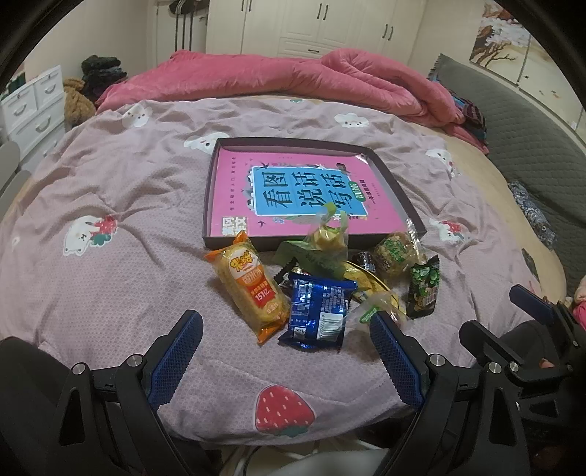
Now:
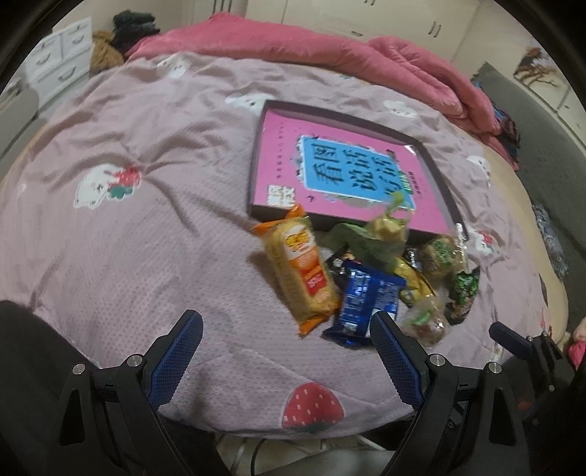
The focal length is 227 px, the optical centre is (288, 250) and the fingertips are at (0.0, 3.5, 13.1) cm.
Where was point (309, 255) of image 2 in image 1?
[253, 273]
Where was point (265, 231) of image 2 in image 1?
[214, 258]
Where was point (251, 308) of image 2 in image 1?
[213, 325]
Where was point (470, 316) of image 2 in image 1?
[440, 306]
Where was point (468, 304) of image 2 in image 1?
[431, 294]
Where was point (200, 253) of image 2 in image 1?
[167, 283]
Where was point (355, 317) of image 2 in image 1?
[303, 322]
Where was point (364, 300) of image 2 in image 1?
[310, 305]
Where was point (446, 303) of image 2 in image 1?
[405, 297]
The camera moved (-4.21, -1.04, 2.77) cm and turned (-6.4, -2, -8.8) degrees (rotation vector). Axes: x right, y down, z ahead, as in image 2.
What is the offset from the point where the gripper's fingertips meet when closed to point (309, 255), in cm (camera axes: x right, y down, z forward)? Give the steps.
Match in image 1: (253, 273)
Lens distortion: small
Without the rotation = (253, 273) rotated by (6.4, 2, 8.8) degrees = (260, 243)
Disparity in x = 260 - 309 = -49 px
Pixels from centre = 260 - 288 = -28 px
Depth = (focal length * move right - pixels from centre * move ahead) / disparity = (227 * (-4.21) - (-28) * 2.77) / (-49) = (-955.67 - (-77.56)) / (-49) = -878.11 / (-49) = 17.9 cm
Right of the camera = (x - centre x) * depth / focal length = (309 - 288) * 17.9 / 227 = 1.7 cm
Down from the camera = (y - centre y) * depth / focal length = (255 - 250) * 17.9 / 227 = 0.4 cm
Offset = (right, down, depth) - fingertips = (1.7, 0.4, 17.9) - (0.0, 3.5, 13.1) = (1.7, -3.1, 4.8) cm
If I closed now, would that point be between the fingertips? no
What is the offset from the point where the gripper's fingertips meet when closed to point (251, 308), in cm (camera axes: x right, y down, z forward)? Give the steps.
Match in image 1: (213, 325)
Lens distortion: too large to triangulate
Estimated depth ≈ 18.2 cm
Right of the camera ≈ -3.0 cm
Down from the camera ≈ 4.8 cm
Offset = (right, down, depth) - fingertips = (-3.0, 4.8, 18.2) - (0.0, 3.5, 13.1) = (-3.0, 1.3, 5.1) cm
If I closed now, would that point be between the fingertips? no
